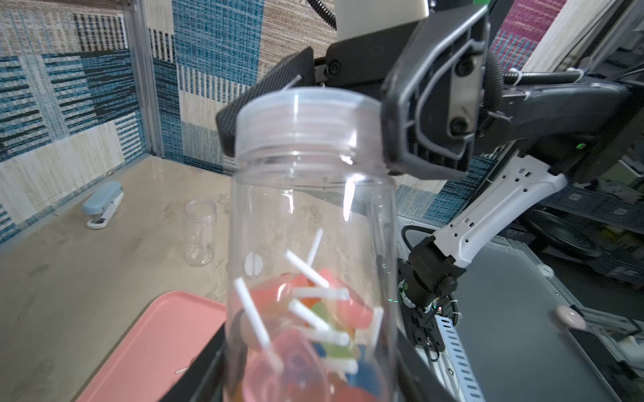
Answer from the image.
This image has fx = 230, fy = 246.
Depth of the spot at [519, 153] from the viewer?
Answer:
36 centimeters
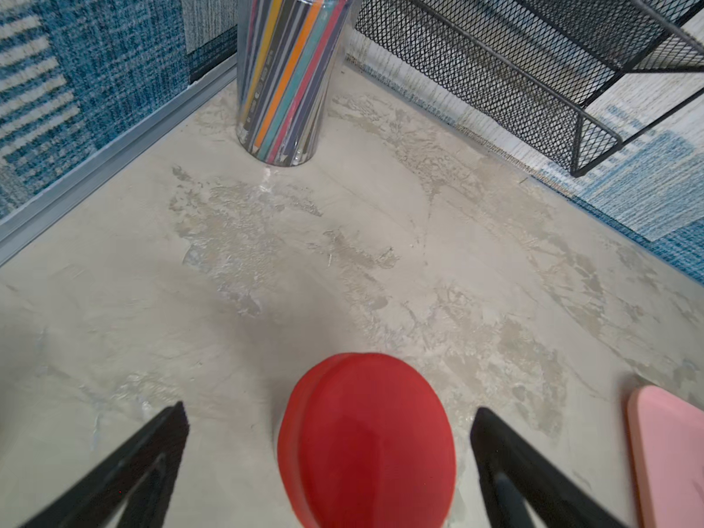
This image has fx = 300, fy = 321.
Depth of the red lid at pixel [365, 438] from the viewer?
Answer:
11 centimeters
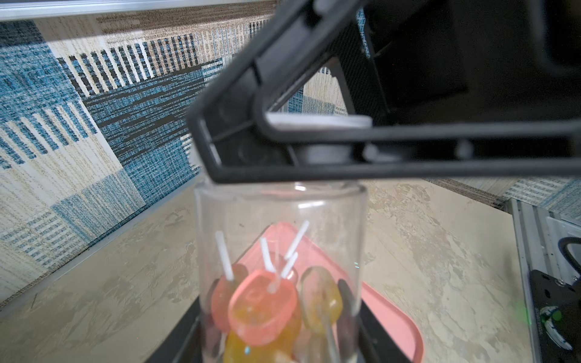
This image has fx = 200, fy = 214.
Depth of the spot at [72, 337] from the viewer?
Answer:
31 centimeters
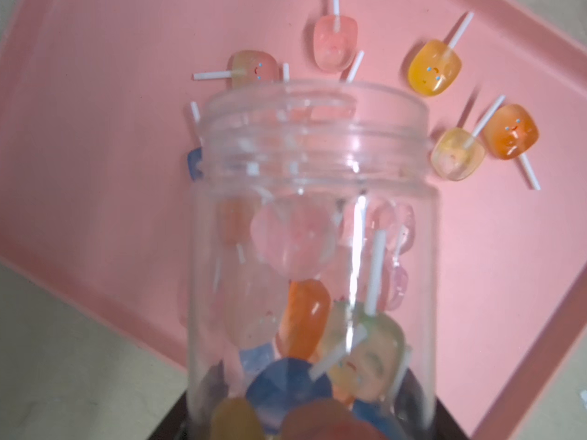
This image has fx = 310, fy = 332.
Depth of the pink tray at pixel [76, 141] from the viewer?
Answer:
16 centimeters
